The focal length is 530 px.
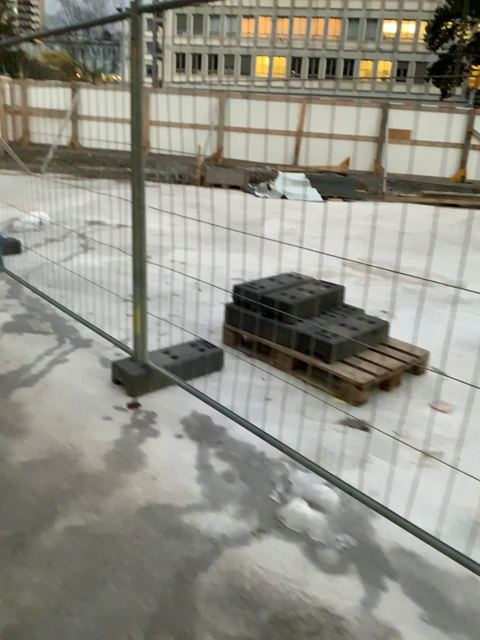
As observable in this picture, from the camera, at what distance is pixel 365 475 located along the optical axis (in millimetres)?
2424

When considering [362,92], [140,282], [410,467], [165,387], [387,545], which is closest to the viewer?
[362,92]

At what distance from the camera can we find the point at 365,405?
3.05m

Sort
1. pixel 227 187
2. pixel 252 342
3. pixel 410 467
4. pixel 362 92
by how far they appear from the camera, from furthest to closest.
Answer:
pixel 252 342, pixel 410 467, pixel 227 187, pixel 362 92

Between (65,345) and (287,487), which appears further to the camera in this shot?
(65,345)

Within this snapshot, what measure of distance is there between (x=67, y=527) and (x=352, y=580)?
1054mm

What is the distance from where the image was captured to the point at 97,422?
2695 millimetres

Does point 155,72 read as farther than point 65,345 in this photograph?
No

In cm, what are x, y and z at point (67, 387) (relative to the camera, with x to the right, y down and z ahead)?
(-98, 43, 303)

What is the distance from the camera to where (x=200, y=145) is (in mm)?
2316

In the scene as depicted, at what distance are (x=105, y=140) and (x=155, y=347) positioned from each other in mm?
1304

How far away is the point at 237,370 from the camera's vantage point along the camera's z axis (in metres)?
3.33

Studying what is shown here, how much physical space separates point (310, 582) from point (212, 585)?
332 mm

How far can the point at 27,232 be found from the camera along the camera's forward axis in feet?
13.2

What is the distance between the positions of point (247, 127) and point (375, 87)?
1.99ft

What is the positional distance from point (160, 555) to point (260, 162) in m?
1.54

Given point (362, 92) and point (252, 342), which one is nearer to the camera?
point (362, 92)

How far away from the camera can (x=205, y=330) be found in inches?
151

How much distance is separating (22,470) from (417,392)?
226 cm

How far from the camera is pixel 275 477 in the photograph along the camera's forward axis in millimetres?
2334

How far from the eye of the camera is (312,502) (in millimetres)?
2189

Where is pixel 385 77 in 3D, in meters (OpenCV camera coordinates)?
(0.45, -0.72, 1.62)

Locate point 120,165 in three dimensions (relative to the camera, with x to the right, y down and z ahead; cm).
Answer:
(-63, -79, 283)
